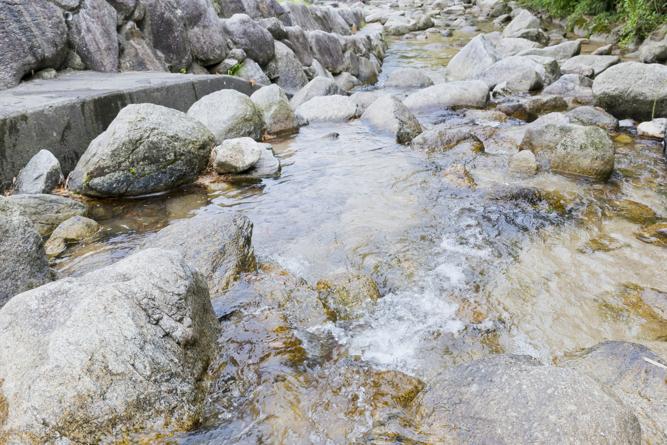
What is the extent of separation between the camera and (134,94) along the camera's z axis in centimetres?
609

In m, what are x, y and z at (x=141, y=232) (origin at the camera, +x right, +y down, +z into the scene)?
(-2.01, 0.10, 4.53)

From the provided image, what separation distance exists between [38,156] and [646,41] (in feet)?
50.2

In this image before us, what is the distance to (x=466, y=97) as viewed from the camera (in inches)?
368

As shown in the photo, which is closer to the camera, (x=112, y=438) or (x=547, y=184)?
(x=112, y=438)

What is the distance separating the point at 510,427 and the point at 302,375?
122 centimetres

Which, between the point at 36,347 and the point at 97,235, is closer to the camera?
the point at 36,347

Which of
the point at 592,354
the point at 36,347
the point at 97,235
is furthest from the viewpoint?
the point at 97,235

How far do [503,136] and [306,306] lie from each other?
5.53 metres

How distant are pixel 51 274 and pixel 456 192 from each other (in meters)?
4.29

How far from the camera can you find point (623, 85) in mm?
7444

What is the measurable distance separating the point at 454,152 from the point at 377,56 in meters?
12.2

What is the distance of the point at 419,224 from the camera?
181 inches

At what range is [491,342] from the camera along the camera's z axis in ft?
9.85

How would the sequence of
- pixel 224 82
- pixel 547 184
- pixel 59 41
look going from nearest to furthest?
pixel 547 184 → pixel 59 41 → pixel 224 82

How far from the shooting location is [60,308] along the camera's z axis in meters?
2.43

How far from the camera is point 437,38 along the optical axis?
850 inches

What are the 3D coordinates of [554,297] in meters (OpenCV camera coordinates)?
(1.81, 0.61, 3.42)

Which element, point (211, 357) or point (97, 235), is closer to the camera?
point (211, 357)

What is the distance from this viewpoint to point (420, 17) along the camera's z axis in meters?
25.4

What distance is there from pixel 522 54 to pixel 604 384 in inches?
518

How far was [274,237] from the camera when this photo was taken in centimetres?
447

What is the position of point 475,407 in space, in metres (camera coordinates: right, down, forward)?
(0.72, 0.94, 2.14)
